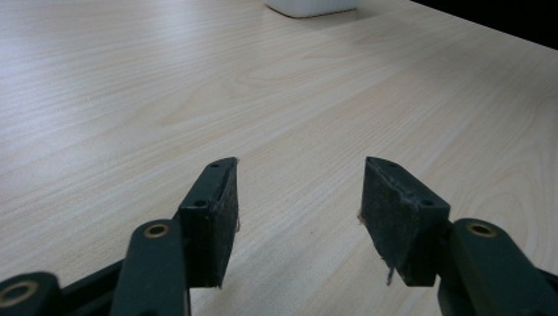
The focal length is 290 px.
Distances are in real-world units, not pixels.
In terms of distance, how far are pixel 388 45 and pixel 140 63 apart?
28.7cm

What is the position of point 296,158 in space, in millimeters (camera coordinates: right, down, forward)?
(11, 1, 172)

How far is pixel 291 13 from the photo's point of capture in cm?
35.4

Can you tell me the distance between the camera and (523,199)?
0.579ft

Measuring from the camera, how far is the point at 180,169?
0.151 m

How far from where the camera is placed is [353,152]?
7.30 inches

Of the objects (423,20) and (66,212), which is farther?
(423,20)

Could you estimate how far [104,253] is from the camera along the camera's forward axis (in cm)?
11.2

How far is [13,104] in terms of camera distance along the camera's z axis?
16.7 cm

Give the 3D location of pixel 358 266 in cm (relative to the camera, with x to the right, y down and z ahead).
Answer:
(3.6, 4.8, 12.6)

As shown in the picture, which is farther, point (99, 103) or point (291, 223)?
point (99, 103)

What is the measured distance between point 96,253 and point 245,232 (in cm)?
6.0

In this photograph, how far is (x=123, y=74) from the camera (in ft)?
0.691

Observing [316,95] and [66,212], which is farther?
[316,95]

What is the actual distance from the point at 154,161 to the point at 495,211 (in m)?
0.196

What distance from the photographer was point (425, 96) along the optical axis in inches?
10.33

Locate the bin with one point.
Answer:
(309,7)

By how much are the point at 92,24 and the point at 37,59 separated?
0.267ft
